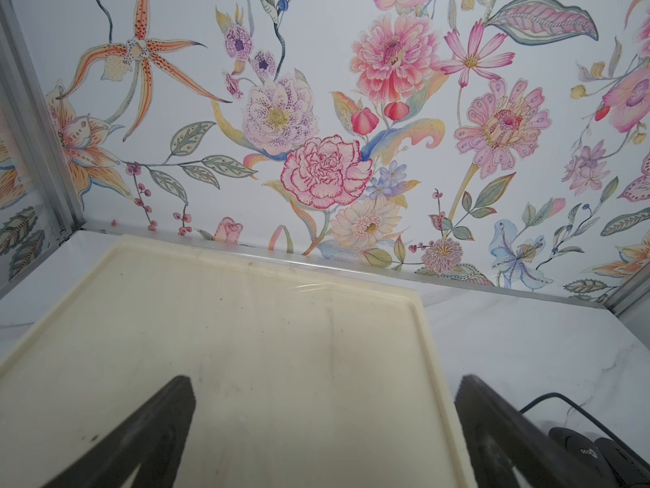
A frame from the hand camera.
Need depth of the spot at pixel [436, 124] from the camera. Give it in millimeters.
Roughly 441 millimeters.
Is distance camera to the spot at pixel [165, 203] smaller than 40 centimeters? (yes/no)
No.
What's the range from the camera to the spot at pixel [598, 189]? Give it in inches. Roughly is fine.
Roughly 20 inches.
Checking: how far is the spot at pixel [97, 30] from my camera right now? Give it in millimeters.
Roughly 357 millimeters.
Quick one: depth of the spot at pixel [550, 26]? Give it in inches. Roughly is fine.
Roughly 15 inches.
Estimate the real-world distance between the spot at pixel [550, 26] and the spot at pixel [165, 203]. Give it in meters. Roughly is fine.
Roughly 0.65 meters.
